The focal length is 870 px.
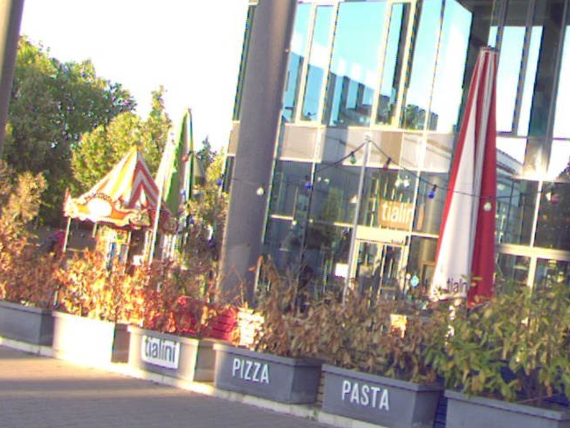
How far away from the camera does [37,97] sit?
73700 millimetres

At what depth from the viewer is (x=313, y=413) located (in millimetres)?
7896

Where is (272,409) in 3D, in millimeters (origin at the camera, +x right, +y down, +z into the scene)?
(-105, 1768, 8149)

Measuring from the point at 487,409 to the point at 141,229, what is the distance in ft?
24.7

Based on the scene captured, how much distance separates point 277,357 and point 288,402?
419 mm

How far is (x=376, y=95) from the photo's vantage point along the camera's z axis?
1851 cm

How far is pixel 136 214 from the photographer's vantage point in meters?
12.9

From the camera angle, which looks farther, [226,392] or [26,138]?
[26,138]

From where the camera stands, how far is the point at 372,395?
7460 millimetres

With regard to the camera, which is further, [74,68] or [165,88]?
[74,68]

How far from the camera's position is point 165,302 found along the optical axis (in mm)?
9397

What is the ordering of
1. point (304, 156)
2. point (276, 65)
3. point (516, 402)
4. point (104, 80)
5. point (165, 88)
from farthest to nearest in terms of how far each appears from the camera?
1. point (104, 80)
2. point (165, 88)
3. point (304, 156)
4. point (276, 65)
5. point (516, 402)

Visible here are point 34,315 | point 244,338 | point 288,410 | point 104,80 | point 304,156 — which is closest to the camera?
point 288,410

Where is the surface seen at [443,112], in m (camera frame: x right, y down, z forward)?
(3.25, -2.00, 17.60)

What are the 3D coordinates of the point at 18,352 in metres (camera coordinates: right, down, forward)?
(-2.97, 1.53, 10.35)

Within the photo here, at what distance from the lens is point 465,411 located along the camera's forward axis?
22.5ft

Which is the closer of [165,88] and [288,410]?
[288,410]

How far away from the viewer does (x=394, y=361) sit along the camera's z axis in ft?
26.0

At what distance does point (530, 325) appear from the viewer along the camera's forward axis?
665 cm

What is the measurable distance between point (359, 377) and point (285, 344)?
0.90 m

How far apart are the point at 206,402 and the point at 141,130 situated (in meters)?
25.8

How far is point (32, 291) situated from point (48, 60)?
73.2m

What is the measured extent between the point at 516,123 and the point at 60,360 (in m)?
9.97
